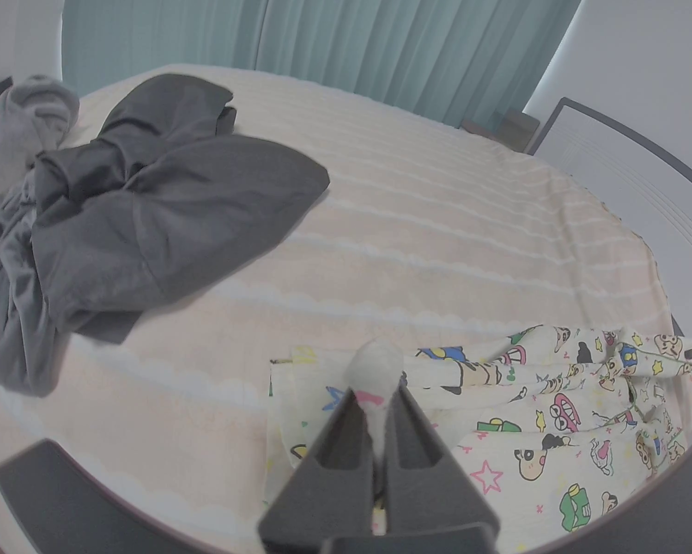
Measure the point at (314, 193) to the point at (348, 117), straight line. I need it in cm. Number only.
46.9
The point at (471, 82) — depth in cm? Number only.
104.7
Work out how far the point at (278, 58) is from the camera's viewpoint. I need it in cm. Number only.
96.8
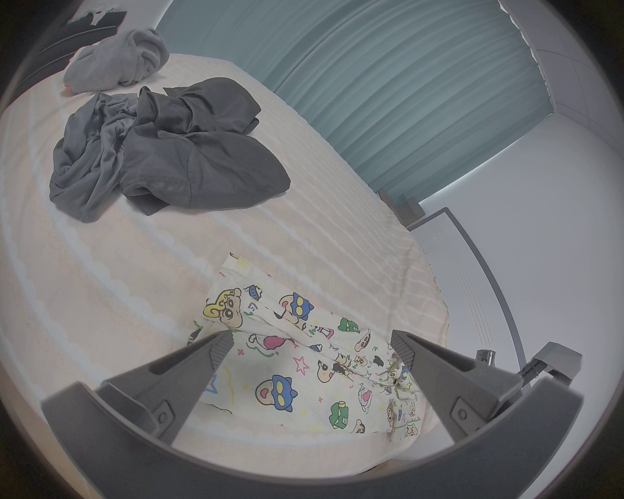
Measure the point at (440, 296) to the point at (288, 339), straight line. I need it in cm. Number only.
91.5
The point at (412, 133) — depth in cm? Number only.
111.9
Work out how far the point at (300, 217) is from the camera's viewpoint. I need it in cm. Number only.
36.8
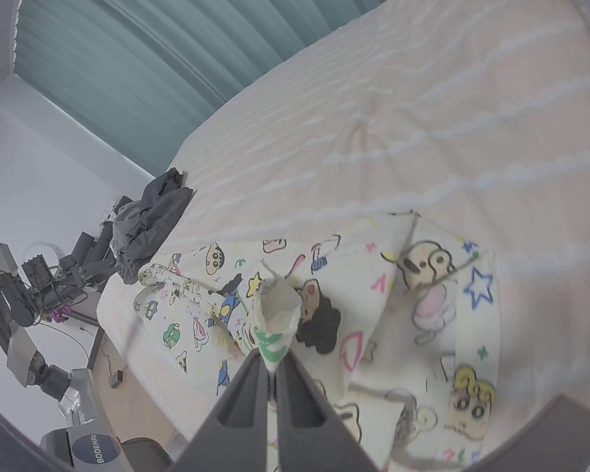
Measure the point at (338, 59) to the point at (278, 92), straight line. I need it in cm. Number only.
22.9
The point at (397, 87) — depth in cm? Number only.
26.8
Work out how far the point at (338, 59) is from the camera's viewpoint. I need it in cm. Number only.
50.2
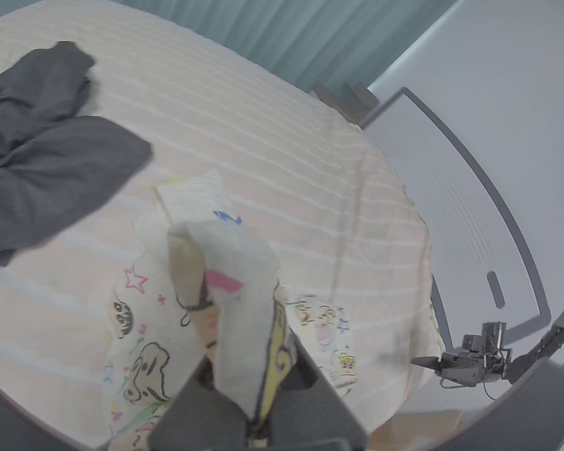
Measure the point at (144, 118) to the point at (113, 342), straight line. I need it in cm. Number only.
39.3
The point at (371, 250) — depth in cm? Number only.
59.6
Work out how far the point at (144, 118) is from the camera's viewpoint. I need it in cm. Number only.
32.6
